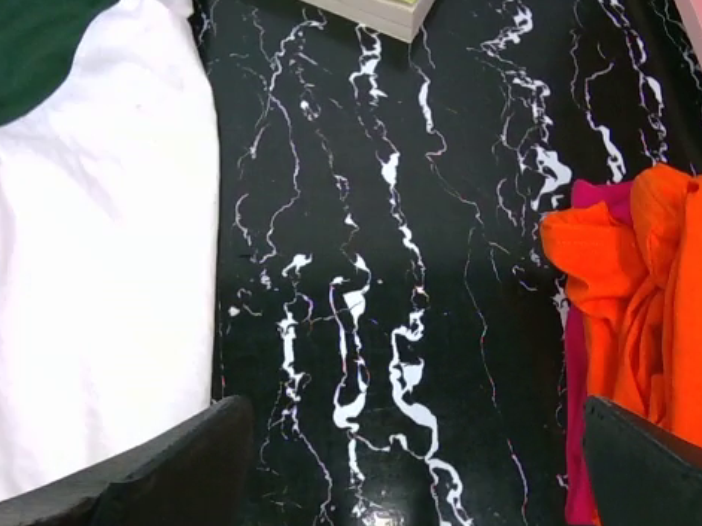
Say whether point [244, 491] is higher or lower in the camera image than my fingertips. lower
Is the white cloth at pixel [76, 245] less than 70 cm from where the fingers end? yep
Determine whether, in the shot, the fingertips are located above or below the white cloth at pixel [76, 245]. below
